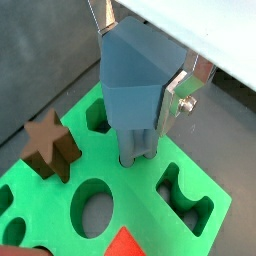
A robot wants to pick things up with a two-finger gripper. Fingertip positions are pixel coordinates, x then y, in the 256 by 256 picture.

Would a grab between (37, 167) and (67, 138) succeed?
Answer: No

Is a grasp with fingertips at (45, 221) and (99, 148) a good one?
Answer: No

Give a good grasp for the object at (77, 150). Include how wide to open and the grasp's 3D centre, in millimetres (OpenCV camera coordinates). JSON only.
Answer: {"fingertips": [[27, 181], [75, 127]], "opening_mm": 74, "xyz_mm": [-91, 22, 197]}

